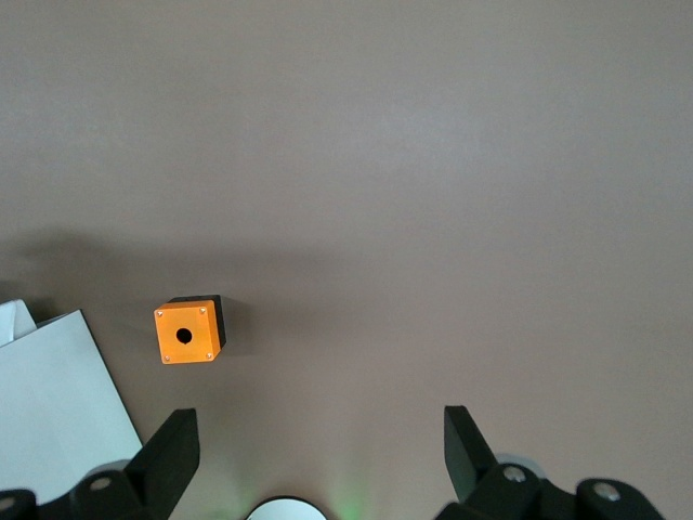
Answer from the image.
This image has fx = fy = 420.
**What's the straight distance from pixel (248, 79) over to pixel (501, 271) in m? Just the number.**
0.447

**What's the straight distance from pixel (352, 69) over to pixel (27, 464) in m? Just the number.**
0.608

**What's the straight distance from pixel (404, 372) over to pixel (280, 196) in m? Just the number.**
0.322

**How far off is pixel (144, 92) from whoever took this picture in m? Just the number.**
0.566

